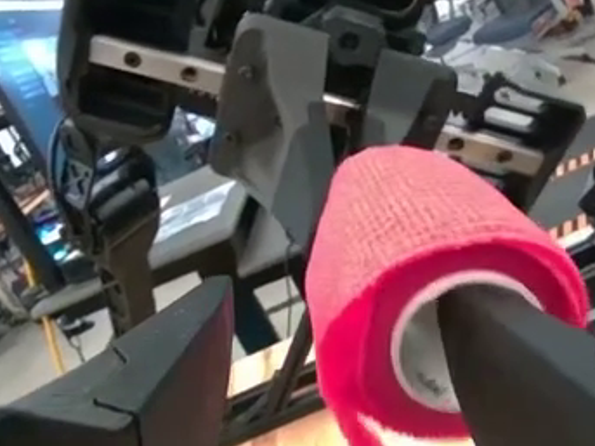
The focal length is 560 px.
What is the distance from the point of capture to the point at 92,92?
0.199m

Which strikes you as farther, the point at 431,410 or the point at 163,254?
the point at 163,254

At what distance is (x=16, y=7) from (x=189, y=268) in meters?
0.580

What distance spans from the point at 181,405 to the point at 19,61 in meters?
1.054

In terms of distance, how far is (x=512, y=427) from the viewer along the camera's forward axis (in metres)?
0.081

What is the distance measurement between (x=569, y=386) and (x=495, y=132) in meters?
0.169

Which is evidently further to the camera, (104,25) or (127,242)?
(127,242)

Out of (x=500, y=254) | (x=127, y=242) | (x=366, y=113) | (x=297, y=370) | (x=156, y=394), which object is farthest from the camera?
(x=297, y=370)

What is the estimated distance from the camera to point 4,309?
13.643ft

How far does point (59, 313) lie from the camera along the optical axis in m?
1.113

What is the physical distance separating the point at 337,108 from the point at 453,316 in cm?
11.3

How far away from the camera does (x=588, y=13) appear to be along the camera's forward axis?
4.070 m

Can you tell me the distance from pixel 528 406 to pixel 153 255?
1043mm

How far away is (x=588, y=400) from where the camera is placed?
63 mm

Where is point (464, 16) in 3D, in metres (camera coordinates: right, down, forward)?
(1.236, -1.536, 4.117)

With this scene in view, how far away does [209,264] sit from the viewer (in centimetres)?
104.6

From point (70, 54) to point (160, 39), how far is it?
0.102 ft

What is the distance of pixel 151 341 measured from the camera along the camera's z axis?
73 millimetres

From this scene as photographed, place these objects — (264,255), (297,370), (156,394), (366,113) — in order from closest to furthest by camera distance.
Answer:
1. (156,394)
2. (366,113)
3. (297,370)
4. (264,255)

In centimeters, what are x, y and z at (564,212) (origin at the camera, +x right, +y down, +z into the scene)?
(115.1, -4.6, 242.4)

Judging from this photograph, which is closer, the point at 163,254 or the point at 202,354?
the point at 202,354

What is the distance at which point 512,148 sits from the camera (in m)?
0.217

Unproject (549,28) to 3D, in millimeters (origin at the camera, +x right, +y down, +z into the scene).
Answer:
(1856, -1436, 4090)
